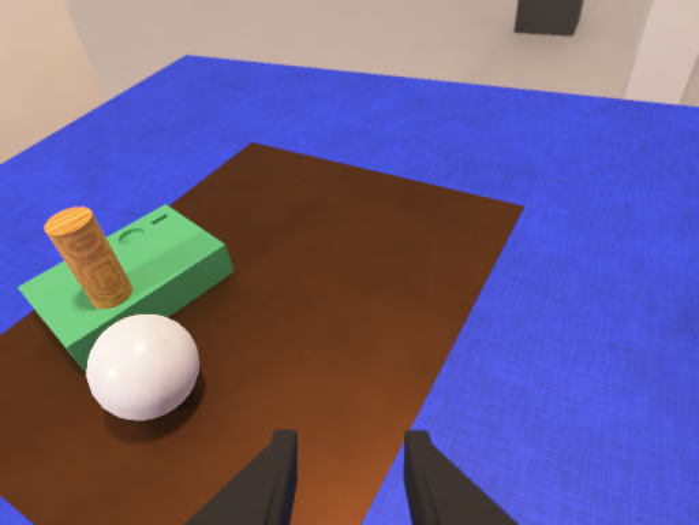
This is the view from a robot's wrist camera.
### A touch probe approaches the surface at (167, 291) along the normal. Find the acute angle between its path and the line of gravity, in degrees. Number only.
89

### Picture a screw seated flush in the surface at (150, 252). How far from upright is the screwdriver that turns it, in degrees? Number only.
0

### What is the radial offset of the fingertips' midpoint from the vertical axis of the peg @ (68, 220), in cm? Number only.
23

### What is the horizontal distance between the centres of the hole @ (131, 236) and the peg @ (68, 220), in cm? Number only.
6

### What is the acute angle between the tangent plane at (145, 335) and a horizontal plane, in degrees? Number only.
21

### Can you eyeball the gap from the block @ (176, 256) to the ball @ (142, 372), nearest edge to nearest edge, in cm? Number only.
2

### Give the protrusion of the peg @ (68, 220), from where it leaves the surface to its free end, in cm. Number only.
6

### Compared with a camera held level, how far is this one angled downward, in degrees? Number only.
43

